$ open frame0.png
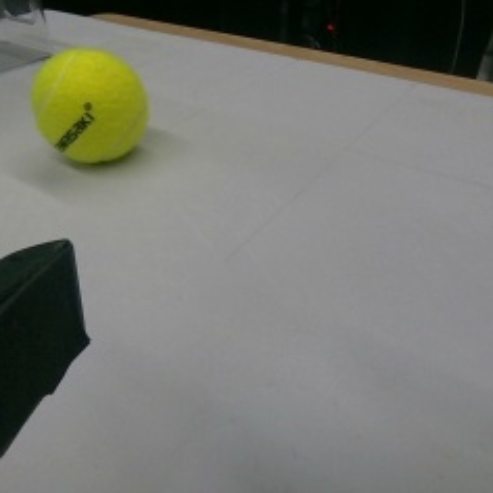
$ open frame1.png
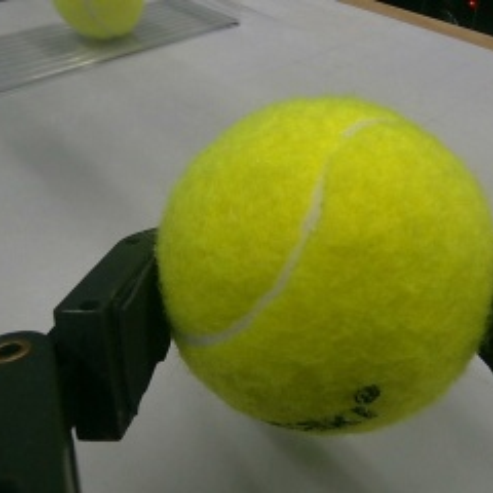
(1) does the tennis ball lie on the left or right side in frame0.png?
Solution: left
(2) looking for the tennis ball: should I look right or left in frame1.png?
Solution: right
